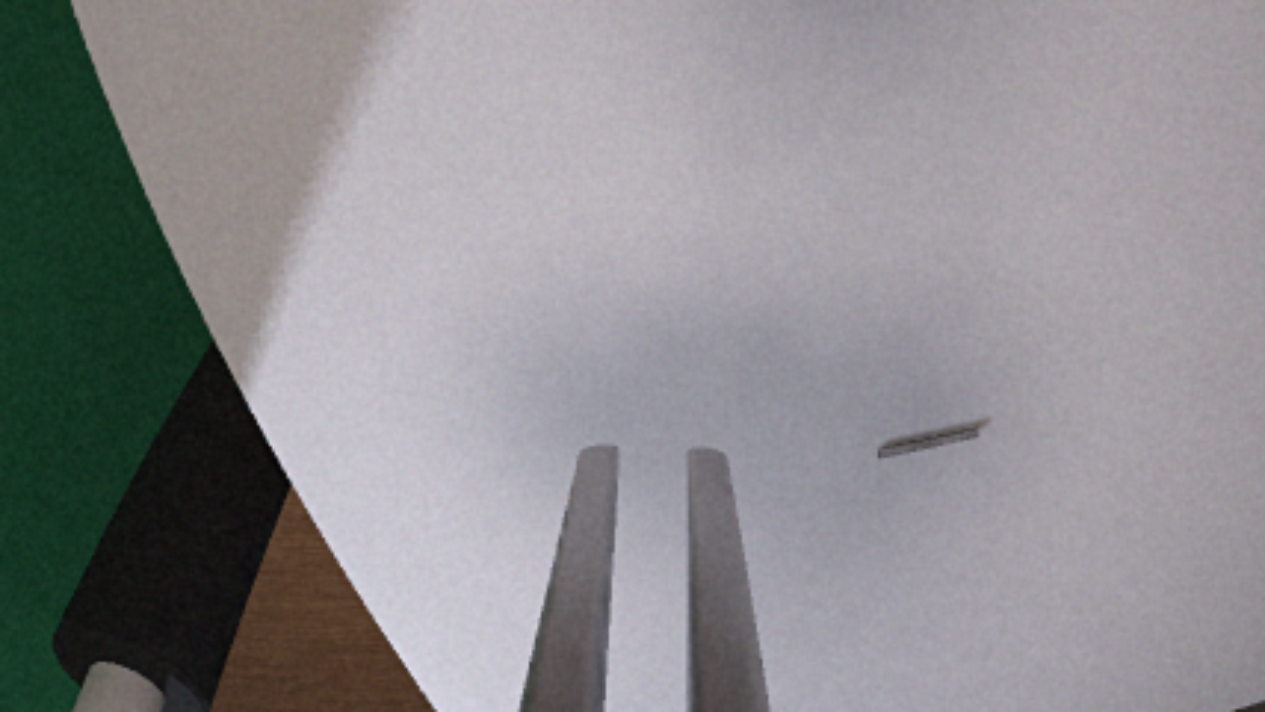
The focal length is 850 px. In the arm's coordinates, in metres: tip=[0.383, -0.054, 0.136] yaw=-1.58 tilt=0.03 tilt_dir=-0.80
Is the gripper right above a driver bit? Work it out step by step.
Driver bit: at (929, 444)
Spot straight below the gripper: (652, 204)
Gap right in the image ≈ 0.091 m
Gap up in the image ≈ -0.080 m
Image right, in the arm's axes = (cos(yaw), sin(yaw)) = (cos(-1.58), sin(-1.58)) = (-0.009, -1.000)
Image up, in the arm's axes = (-sin(yaw), cos(yaw)) = (1.000, -0.009)
Move = gap right × image right + gap up × image up = 0.091 × (-0.009, -1.000) + (-0.080) × (1.000, -0.009) = (-0.081, -0.090) m
Target = tip + move = (0.383, -0.054) + (-0.081, -0.090) = (0.302, -0.144) m
Length of the move = √((-0.081)² + (-0.090)²) = 0.121 m
Lined up (within 0.02 m)? 0.121 ≥ 0.02, so no
